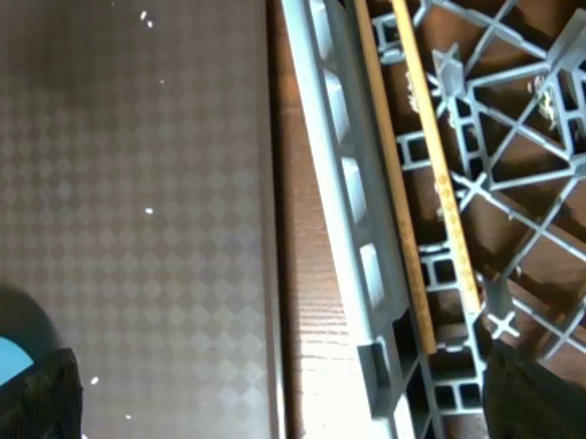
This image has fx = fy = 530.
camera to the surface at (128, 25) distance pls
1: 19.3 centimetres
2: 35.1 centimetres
2
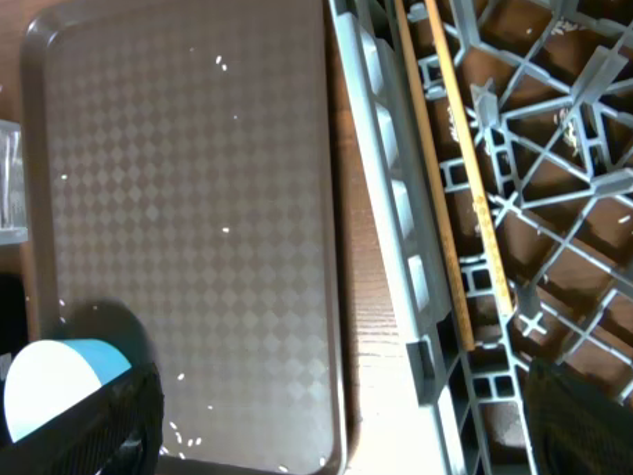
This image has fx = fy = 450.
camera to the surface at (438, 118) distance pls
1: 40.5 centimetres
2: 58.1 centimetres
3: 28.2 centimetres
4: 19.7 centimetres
3
